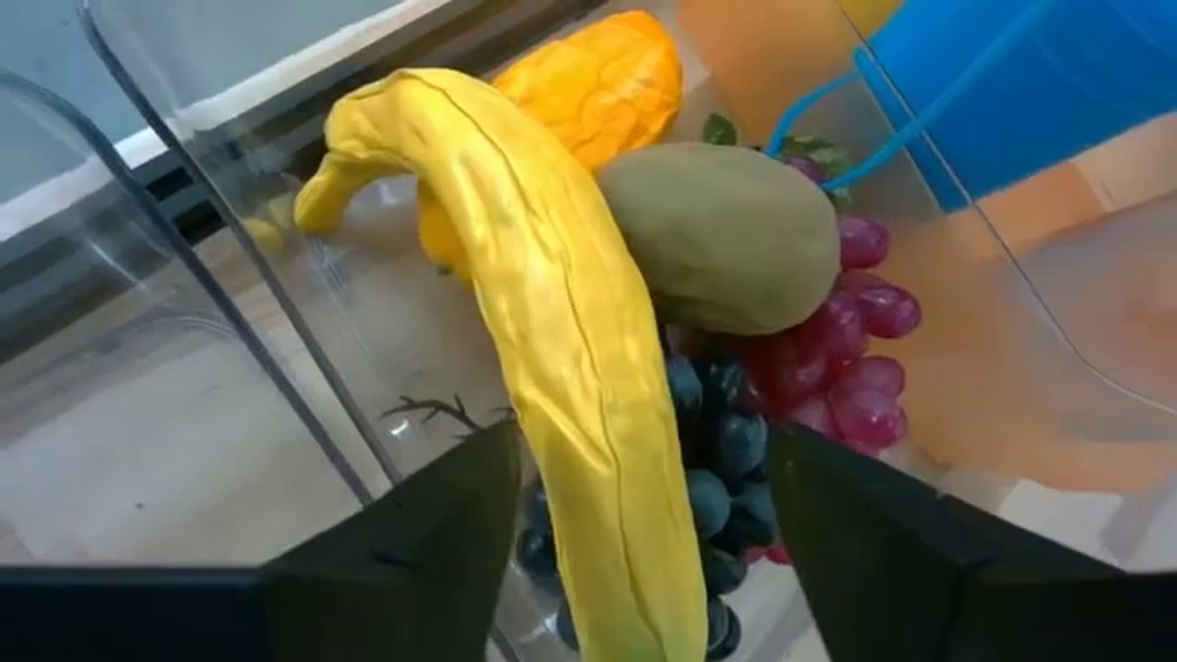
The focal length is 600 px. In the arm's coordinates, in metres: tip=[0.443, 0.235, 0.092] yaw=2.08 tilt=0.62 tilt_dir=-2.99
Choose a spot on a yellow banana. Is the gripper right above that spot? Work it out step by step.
Yellow banana: pixel (572, 350)
Where the gripper would land: (642, 441)
Error right in the image ≈ -0.014 m
Error up in the image ≈ 0.017 m
Image right, in the arm's axes = (cos(yaw), sin(yaw)) = (cos(2.08), sin(2.08)) = (-0.487, 0.873)
Image up, in the arm's axes = (-sin(yaw), cos(yaw)) = (-0.873, -0.487)
Move = error right × image right + error up × image up = -0.014 × (-0.487, 0.873) + 0.017 × (-0.873, -0.487) = (-0.008, -0.021) m
Goal = tip + move = (0.443, 0.235) + (-0.008, -0.021) = (0.435, 0.214) m
Length of the move = √((-0.008)² + (-0.021)²) = 0.022 m
Lined up (within 0.02 m)? 0.022 ≥ 0.02, so no
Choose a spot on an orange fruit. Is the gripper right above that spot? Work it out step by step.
Orange fruit: pixel (572, 92)
Where the gripper would land: (642, 441)
Error right in the image ≈ -0.005 m
Error up in the image ≈ 0.106 m
Image right, in the arm's axes = (cos(yaw), sin(yaw)) = (cos(2.08), sin(2.08)) = (-0.487, 0.873)
Image up, in the arm's axes = (-sin(yaw), cos(yaw)) = (-0.873, -0.487)
Move = error right × image right + error up × image up = -0.005 × (-0.487, 0.873) + 0.106 × (-0.873, -0.487) = (-0.090, -0.056) m
Goal = tip + move = (0.443, 0.235) + (-0.090, -0.056) = (0.353, 0.179) m
Length of the move = √((-0.090)² + (-0.056)²) = 0.106 m
Lined up (within 0.02 m)? 0.106 ≥ 0.02, so no
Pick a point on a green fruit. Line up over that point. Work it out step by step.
Green fruit: pixel (716, 239)
Where the gripper would land: (642, 441)
Error right in the image ≈ 0.026 m
Error up in the image ≈ 0.050 m
Image right, in the arm's axes = (cos(yaw), sin(yaw)) = (cos(2.08), sin(2.08)) = (-0.487, 0.873)
Image up, in the arm's axes = (-sin(yaw), cos(yaw)) = (-0.873, -0.487)
Move = error right × image right + error up × image up = 0.026 × (-0.487, 0.873) + 0.050 × (-0.873, -0.487) = (-0.056, -0.002) m
Goal = tip + move = (0.443, 0.235) + (-0.056, -0.002) = (0.387, 0.233) m
Length of the move = √((-0.056)² + (-0.002)²) = 0.056 m
Lined up before the move (within 0.02 m)? 0.056 ≥ 0.02, so no
